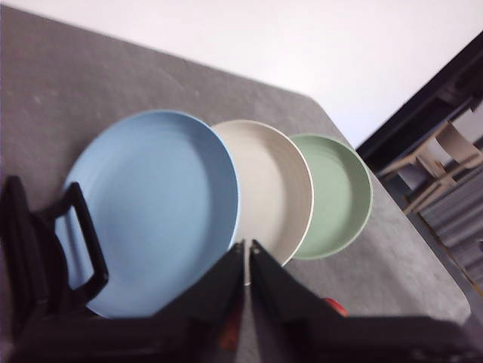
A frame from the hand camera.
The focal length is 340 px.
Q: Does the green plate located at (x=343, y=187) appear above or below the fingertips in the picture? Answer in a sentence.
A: In the picture, the green plate located at (x=343, y=187) is above the fingertips.
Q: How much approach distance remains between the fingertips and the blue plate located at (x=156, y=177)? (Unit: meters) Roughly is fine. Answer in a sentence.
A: To be level with the blue plate located at (x=156, y=177), the gripper must still advance 0.23 meters.
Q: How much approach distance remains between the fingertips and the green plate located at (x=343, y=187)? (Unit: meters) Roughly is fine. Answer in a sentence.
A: To be level with the green plate located at (x=343, y=187), the gripper must still advance 0.38 meters.
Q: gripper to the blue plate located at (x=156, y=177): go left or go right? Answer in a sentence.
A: In the photo, the blue plate located at (x=156, y=177) is found to the left of the gripper.
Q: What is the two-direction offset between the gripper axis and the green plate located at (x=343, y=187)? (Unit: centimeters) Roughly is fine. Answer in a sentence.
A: The sideways and vertical offset from the gripper's axis to the green plate located at (x=343, y=187) is 15 centimeters right and 12 centimeters down.
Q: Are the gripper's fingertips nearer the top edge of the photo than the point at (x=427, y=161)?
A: No.
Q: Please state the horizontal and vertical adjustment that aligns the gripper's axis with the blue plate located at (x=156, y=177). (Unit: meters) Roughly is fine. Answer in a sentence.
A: In gripper coordinates, pointing the fingers straight at the blue plate located at (x=156, y=177) calls for a shift of 0.10 meters left and 0.05 meters down.
